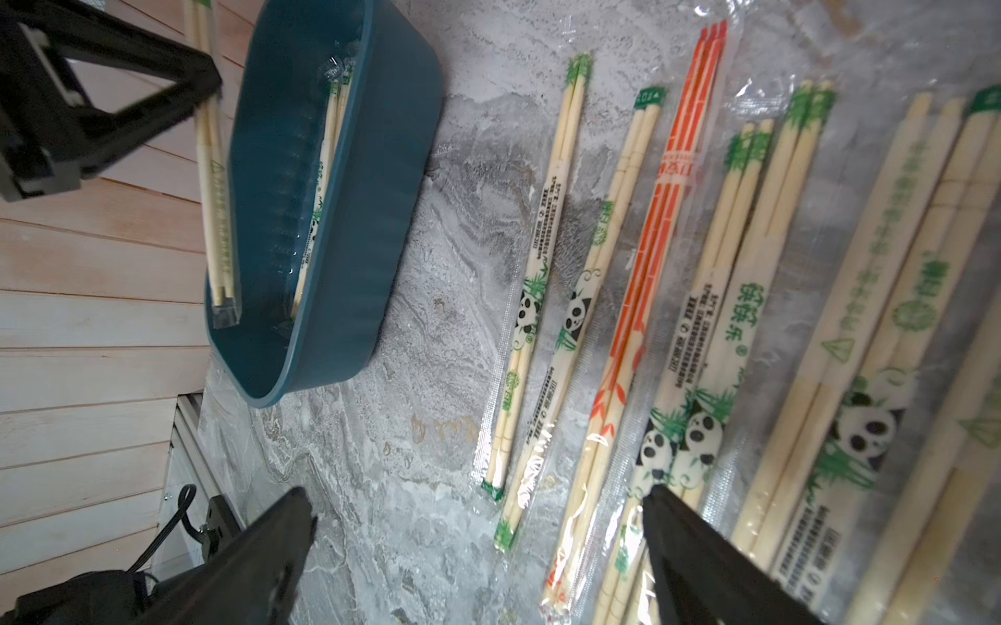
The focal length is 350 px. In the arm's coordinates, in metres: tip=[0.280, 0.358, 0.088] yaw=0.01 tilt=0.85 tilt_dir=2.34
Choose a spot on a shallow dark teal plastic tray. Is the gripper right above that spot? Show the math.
Shallow dark teal plastic tray: at (293, 61)
Going straight down, the gripper lands at: (586, 452)
Error right in the picture: about -0.195 m
Error up in the picture: about 0.237 m
Picture right, in the arm's axes = (cos(yaw), sin(yaw)) = (cos(0.01), sin(0.01)) = (1.000, 0.010)
Picture up, in the arm's axes = (-sin(yaw), cos(yaw)) = (-0.010, 1.000)
Move = error right * picture right + error up * picture up = -0.195 * (1.000, 0.010) + 0.237 * (-0.010, 1.000) = (-0.197, 0.235) m
Target = tip + move = (0.280, 0.358) + (-0.197, 0.235) = (0.083, 0.593) m
Distance to move = sqrt((-0.197)^2 + 0.235^2) = 0.307 m
Lined up (within 0.02 m)? 0.307 >= 0.02, so no
